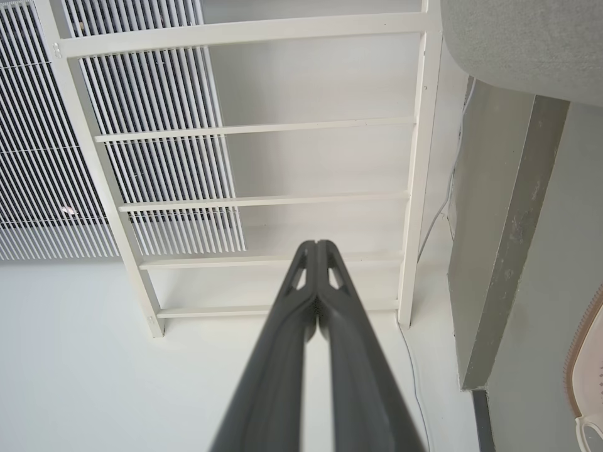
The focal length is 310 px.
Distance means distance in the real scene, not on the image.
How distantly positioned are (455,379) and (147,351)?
102.8 cm

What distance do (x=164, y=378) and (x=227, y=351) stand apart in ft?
0.731

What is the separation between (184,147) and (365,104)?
551 mm

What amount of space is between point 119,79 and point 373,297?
96.4 centimetres

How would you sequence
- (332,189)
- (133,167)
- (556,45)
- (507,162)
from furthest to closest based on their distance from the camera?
(332,189) > (133,167) > (507,162) > (556,45)

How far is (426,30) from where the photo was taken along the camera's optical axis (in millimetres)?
638

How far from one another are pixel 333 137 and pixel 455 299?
656mm

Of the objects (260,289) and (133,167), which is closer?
(133,167)

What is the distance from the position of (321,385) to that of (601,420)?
68.2 cm

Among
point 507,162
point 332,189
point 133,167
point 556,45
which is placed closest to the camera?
point 556,45

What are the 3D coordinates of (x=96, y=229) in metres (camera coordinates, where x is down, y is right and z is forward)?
(0.012, -0.744, 1.115)

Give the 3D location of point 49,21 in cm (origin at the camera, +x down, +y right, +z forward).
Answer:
(-45.9, -56.6, 65.9)

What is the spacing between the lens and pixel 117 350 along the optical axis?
3.512 ft

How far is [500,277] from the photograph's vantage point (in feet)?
2.458

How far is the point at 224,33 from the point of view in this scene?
2.184ft

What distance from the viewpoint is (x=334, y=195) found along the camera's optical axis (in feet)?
2.705

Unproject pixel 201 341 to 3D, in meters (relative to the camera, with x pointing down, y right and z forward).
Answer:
(0.398, -0.341, 1.062)

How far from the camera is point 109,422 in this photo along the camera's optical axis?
987 mm

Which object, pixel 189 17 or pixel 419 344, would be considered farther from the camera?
pixel 419 344

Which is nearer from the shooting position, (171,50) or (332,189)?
(171,50)

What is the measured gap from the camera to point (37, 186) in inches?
40.51

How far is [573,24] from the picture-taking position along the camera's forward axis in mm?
180

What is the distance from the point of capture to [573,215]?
0.572 meters
